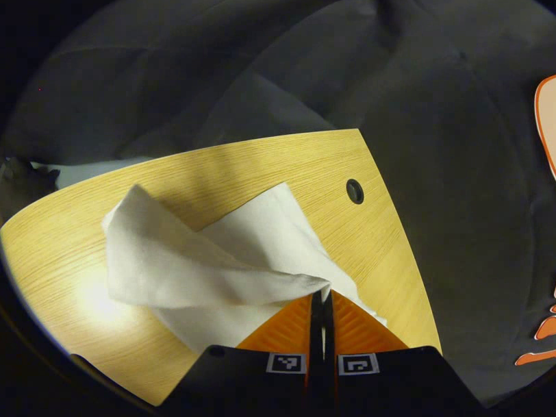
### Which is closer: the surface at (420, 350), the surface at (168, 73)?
surface at (420, 350)

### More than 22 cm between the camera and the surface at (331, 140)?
yes

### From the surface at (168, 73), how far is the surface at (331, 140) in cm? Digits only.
42.6

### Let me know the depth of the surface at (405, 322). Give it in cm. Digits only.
45.2

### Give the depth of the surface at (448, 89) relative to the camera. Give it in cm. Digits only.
27.8

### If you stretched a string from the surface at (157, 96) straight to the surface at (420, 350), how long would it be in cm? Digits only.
62.6

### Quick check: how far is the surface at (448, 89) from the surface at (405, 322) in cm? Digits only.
66.8

